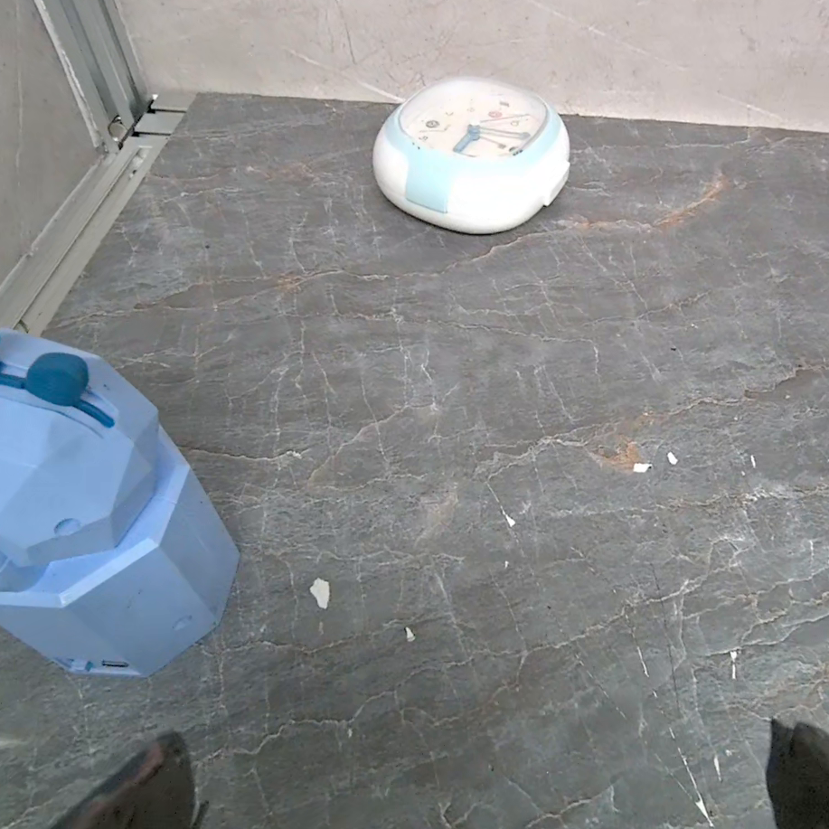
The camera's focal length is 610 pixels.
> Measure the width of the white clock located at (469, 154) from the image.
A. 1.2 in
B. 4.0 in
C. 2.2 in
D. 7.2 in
B
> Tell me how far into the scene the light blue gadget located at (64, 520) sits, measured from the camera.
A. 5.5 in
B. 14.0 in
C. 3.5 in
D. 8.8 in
A
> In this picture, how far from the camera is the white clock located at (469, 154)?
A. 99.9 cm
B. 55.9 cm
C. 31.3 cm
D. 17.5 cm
C
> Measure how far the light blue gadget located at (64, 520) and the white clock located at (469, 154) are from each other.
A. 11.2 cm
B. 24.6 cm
B
